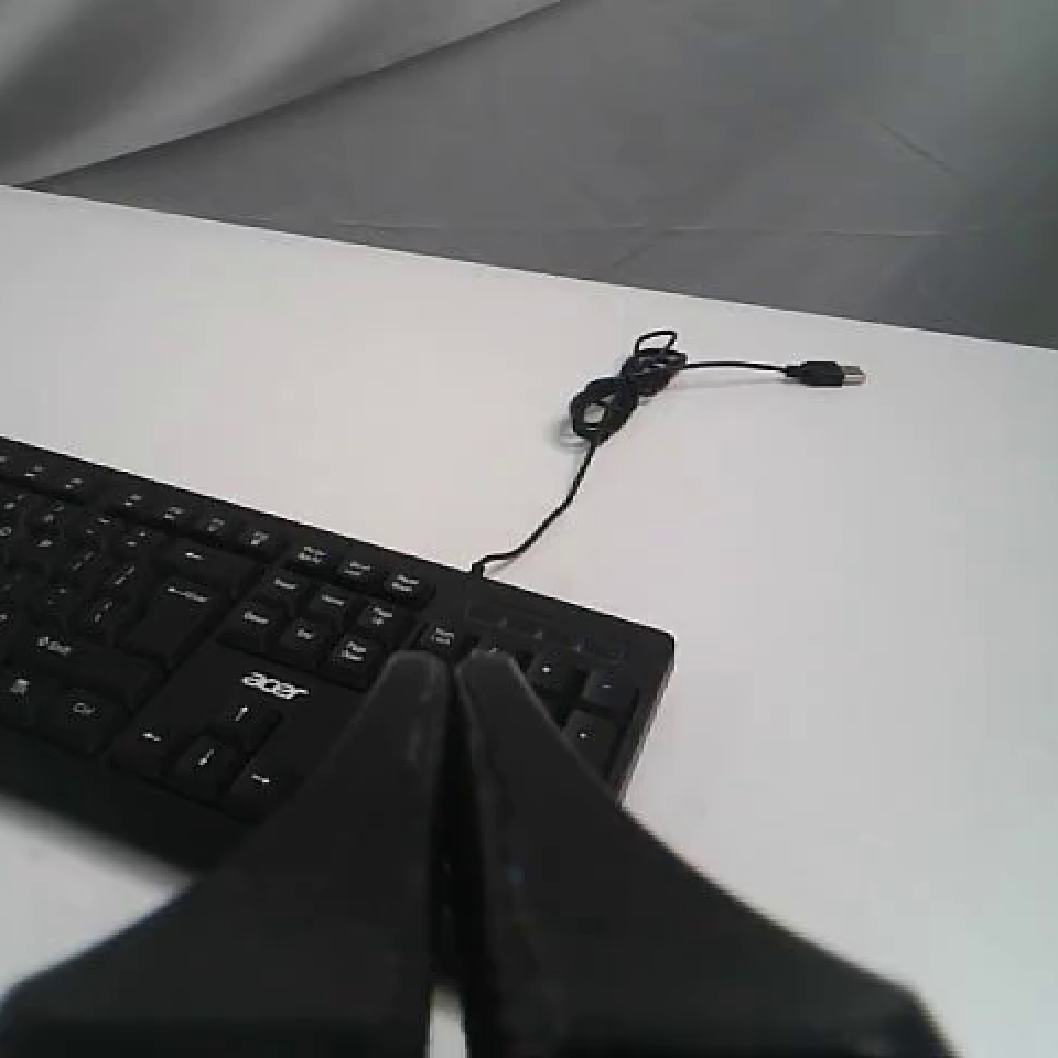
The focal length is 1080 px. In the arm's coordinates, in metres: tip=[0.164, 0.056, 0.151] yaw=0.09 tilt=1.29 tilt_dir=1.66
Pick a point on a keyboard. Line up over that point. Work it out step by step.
Keyboard: pixel (131, 607)
Spot straight below the gripper: below the picture
Gap right in the picture ≈ -0.103 m
Gap up in the picture ≈ 0.206 m
Picture right, in the arm's axes = (cos(yaw), sin(yaw)) = (cos(0.09), sin(0.09)) = (0.996, 0.090)
Picture up, in the arm's axes = (-sin(yaw), cos(yaw)) = (-0.090, 0.996)
Move = gap right × picture right + gap up × picture up = -0.103 × (0.996, 0.090) + 0.206 × (-0.090, 0.996) = (-0.121, 0.196) m
Target = tip + move = (0.164, 0.056) + (-0.121, 0.196) = (0.043, 0.252) m
Length of the move = √((-0.121)² + 0.196²) = 0.230 m
Lined up before the move (within 0.02 m)? 0.230 ≥ 0.02, so no
